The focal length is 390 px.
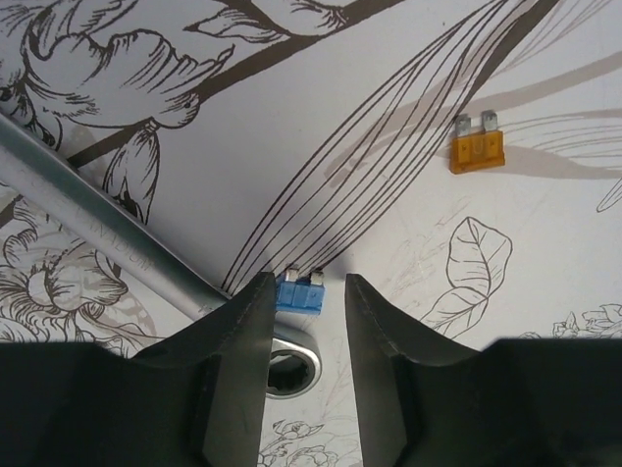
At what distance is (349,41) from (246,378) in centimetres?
10.2

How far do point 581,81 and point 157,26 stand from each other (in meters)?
0.140

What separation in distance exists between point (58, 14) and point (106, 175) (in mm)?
47

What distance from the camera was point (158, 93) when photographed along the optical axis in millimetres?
118

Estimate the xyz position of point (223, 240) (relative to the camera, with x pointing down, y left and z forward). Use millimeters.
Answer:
(3, 33, 143)

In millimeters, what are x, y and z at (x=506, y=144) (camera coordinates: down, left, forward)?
(-32, -71, 139)

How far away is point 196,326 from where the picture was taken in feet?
0.300

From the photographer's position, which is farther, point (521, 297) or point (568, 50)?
point (521, 297)

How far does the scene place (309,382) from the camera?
165 mm

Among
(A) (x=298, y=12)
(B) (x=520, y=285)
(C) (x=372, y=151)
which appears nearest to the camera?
(A) (x=298, y=12)

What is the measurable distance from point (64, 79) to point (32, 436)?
0.380ft

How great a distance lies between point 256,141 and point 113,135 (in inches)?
1.79

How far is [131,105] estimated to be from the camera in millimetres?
119

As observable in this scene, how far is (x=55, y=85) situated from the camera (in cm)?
11.4

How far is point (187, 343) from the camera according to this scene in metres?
0.078

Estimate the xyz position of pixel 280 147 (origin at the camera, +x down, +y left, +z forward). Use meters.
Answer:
(-0.029, 0.010, 0.130)

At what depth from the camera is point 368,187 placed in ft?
0.460

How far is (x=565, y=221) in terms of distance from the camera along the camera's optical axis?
0.156m

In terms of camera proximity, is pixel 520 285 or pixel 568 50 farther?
pixel 520 285

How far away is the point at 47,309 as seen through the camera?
147 mm

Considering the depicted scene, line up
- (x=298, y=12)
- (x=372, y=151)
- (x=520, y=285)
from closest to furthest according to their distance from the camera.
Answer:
(x=298, y=12) → (x=372, y=151) → (x=520, y=285)

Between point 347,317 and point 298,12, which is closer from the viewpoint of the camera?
point 298,12

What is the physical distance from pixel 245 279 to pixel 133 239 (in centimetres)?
4.3
